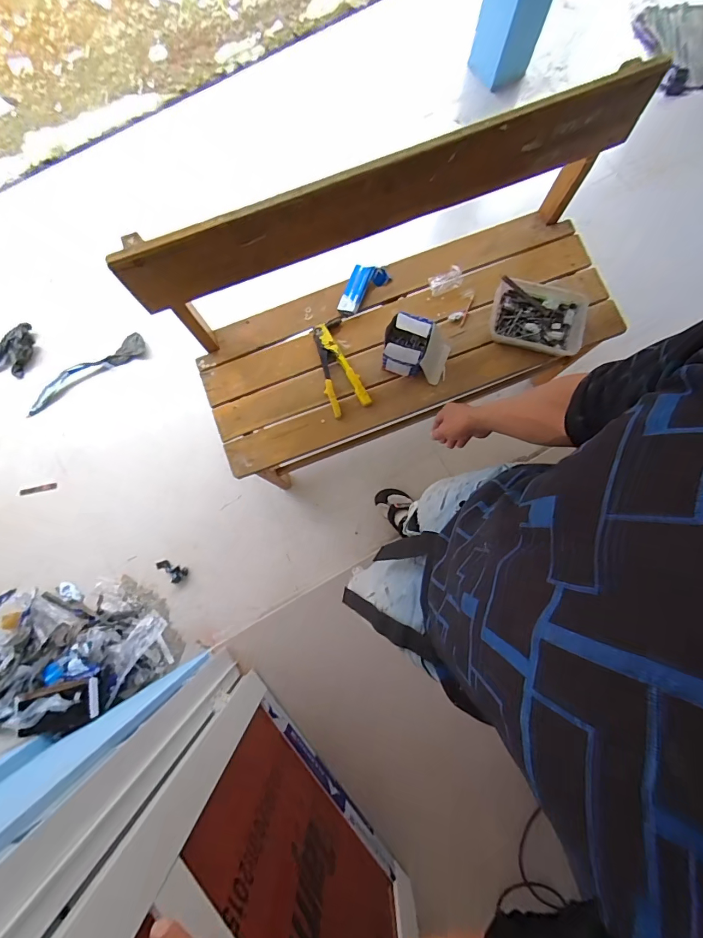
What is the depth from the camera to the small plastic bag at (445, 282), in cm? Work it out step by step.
Edge pixels: (428, 288), (462, 274)
Actual size across the line of sight ~ 9.8 cm
Apparent size = sqrt((462 - 428)**2 + (288 - 274)**2) = 37 px
Focal length ~ 410 px
Depth = focal length * actual size / apparent size = 410 * 9.8 / 37 = 108.6 cm
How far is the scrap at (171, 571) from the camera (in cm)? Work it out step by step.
Edge pixels: (155, 566), (188, 578)
Actual size across the line of sight ~ 12.1 cm
Apparent size = sqrt((188 - 155)**2 + (578 - 566)**2) = 35 px
Depth = focal length * actual size / apparent size = 410 * 12.1 / 35 = 141.7 cm
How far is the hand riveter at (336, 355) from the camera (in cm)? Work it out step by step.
Edge pixels: (333, 319), (365, 407)
Actual size across the line of sight ~ 24.2 cm
Apparent size = sqrt((365 - 333)**2 + (407 - 319)**2) = 94 px
Depth = focal length * actual size / apparent size = 410 * 24.2 / 94 = 105.6 cm
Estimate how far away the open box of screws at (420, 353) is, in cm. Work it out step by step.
Edge pixels: (384, 338), (448, 355)
Actual size across the line of sight ~ 16.5 cm
Apparent size = sqrt((448 - 384)**2 + (355 - 338)**2) = 66 px
Depth = focal length * actual size / apparent size = 410 * 16.5 / 66 = 102.5 cm
